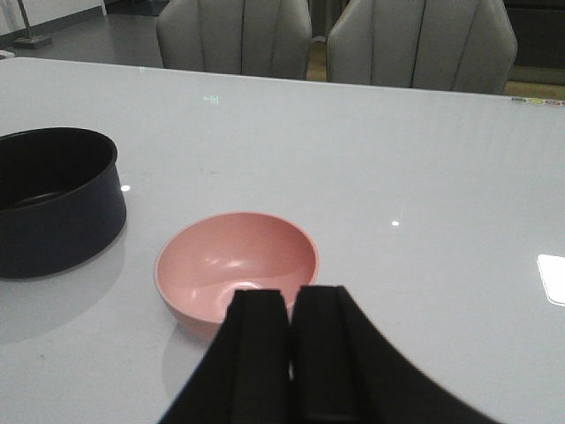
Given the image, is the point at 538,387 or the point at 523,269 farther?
the point at 523,269

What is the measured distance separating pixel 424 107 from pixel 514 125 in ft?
0.478

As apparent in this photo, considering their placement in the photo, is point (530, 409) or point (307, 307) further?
point (530, 409)

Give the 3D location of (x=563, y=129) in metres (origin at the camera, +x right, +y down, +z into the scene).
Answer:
(0.447, -0.114, 0.691)

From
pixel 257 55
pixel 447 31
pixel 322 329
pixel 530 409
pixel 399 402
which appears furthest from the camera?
pixel 257 55

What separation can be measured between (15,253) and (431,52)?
43.45 inches

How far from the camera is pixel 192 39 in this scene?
1.332 meters

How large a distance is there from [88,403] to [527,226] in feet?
1.515

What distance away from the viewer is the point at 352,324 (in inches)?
3.64

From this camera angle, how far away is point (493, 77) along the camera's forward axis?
1.069m

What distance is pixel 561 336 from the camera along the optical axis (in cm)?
36.3

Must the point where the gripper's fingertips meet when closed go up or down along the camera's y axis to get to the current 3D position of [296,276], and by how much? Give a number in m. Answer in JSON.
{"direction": "down", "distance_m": 0.034}

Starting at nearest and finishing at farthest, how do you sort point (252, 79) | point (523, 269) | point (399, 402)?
point (399, 402), point (523, 269), point (252, 79)

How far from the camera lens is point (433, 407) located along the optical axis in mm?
68

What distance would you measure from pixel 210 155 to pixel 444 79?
0.812 meters

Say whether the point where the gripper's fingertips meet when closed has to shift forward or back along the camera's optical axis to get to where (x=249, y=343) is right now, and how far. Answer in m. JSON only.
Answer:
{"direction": "back", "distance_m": 0.029}

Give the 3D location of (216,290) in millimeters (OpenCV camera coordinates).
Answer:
(-57, 79, 388)

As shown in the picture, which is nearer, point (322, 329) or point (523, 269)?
point (322, 329)

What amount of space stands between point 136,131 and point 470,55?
0.864 m

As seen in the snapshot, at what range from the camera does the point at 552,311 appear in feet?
1.269

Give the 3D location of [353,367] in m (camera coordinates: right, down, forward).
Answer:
(0.013, 0.031, 0.080)

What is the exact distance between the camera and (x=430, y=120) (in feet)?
2.373

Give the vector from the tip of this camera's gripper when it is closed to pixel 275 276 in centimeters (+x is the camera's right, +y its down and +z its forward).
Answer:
(-0.7, 3.7, 28.1)

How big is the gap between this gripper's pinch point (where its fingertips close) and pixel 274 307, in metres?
0.020

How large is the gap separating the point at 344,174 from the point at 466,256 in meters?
0.194

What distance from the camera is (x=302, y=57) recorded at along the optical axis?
121.5 centimetres

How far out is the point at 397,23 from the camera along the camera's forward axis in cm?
117.4
